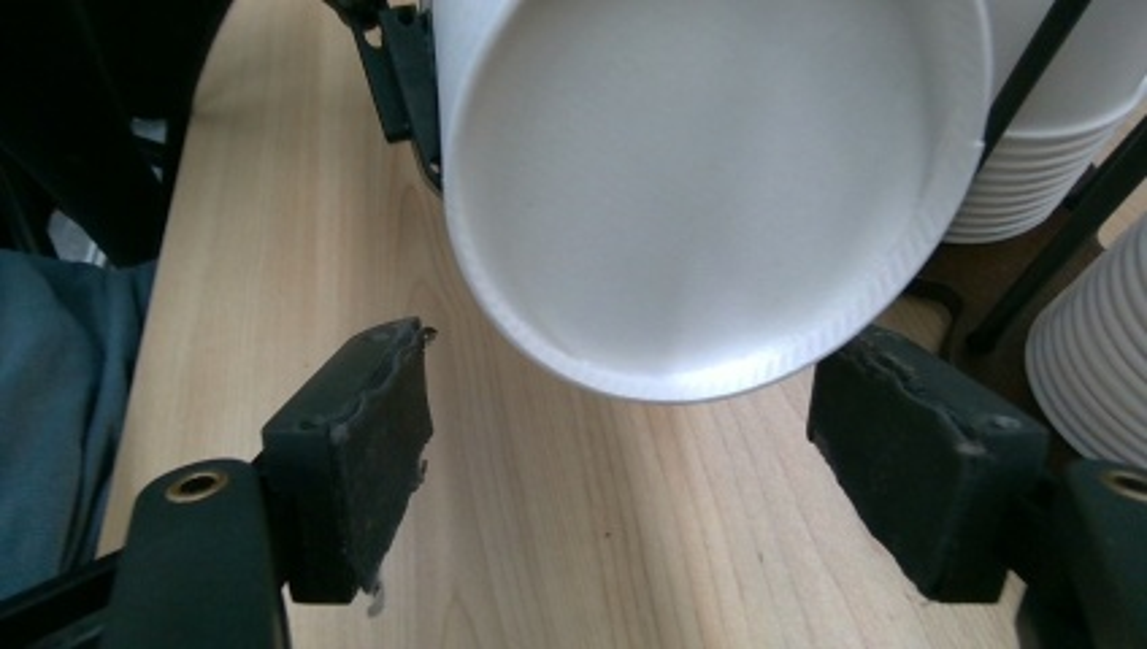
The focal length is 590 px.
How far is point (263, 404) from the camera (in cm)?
23.3
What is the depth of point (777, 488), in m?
0.19
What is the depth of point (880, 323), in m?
0.21
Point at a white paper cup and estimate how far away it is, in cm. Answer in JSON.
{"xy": [710, 155], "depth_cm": 6.9}
